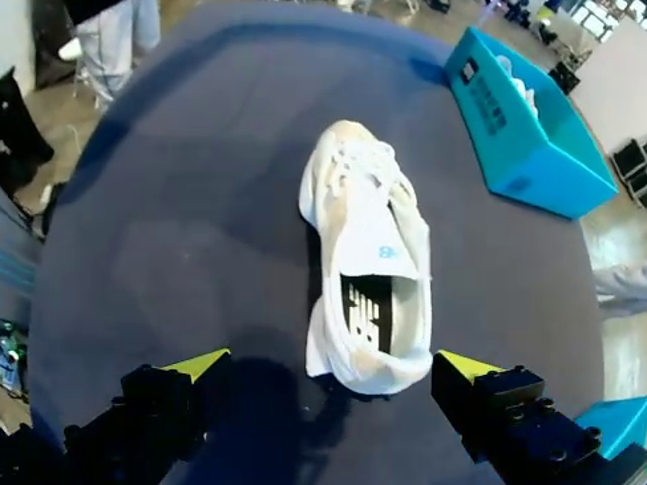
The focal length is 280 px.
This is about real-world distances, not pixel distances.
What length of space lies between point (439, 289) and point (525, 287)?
16.8 cm

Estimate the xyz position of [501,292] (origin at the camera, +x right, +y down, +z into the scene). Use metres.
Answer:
(0.244, 0.068, 0.324)

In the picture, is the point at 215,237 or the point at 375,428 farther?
the point at 215,237

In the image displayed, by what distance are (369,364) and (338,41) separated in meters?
0.606

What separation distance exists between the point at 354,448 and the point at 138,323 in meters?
0.252

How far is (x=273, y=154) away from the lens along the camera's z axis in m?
0.338

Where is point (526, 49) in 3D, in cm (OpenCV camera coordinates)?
(117.1, -116.0, 101.5)

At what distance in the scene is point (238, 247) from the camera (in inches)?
11.19

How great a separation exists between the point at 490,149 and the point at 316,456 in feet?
1.620

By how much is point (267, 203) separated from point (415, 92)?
0.370 m

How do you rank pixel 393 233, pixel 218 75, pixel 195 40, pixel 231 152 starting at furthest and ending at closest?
pixel 195 40 > pixel 218 75 > pixel 231 152 > pixel 393 233

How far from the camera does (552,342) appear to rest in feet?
1.015

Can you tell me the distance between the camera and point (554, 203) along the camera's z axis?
1.292 ft

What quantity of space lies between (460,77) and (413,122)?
0.671 ft

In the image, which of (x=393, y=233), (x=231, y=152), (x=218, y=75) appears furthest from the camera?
(x=218, y=75)

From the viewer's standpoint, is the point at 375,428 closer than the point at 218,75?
Yes

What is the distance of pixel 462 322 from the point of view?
0.975 ft

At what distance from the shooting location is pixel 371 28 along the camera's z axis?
0.558 metres

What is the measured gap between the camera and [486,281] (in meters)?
0.327

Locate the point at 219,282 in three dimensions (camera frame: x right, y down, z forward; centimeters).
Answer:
(-10.5, 3.9, 26.7)

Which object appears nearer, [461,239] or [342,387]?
[342,387]

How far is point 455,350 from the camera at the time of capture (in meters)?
0.282

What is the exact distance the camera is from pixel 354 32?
52.6 centimetres
